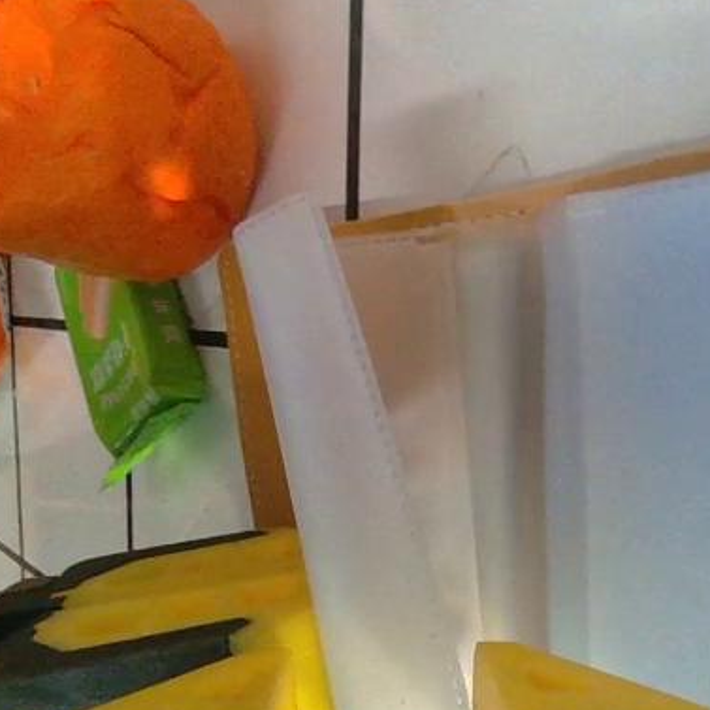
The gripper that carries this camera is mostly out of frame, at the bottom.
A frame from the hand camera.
end-effector offset to the small green packet: 6.1 cm to the left; 0.8 cm up; 10.7 cm forward
